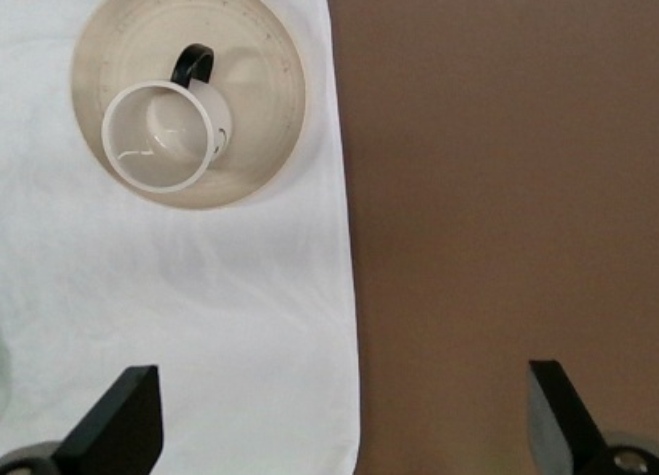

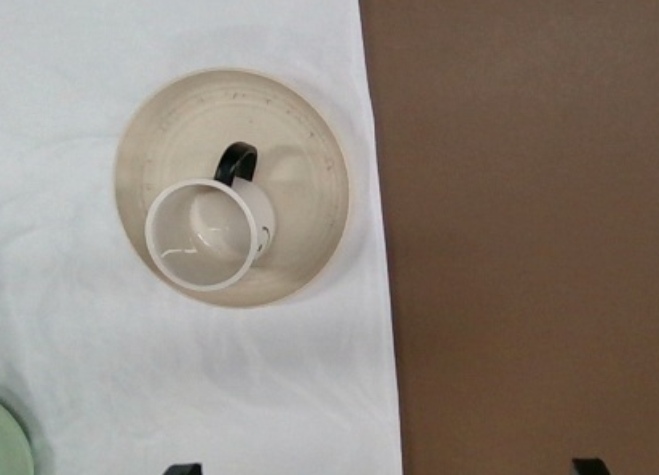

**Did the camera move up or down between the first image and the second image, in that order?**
up

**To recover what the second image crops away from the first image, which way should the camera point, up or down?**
down

